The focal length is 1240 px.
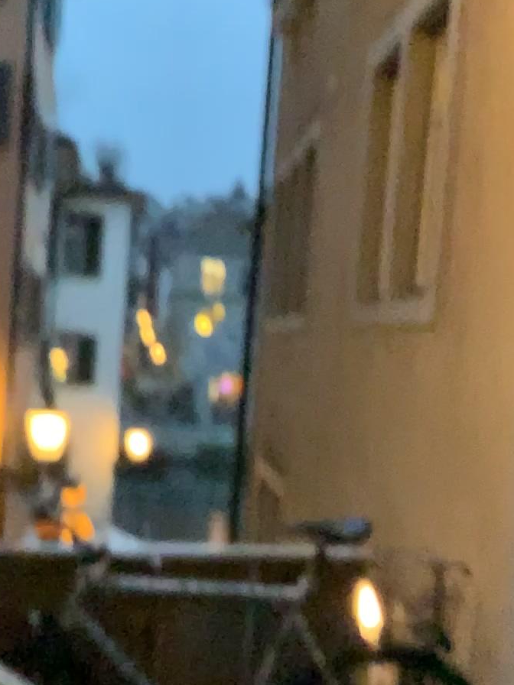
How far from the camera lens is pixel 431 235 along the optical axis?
4.87 meters

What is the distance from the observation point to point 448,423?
4.55 m

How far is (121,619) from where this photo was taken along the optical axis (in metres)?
3.69

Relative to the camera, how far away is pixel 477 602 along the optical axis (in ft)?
13.0

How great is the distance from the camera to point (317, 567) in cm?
382

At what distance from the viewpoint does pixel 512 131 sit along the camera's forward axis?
13.3 ft

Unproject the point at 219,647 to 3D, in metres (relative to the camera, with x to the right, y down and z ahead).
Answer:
(-0.11, 0.94, 3.76)

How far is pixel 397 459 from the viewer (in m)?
4.84

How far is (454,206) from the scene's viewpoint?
15.6 feet

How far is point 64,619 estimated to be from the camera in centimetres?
357
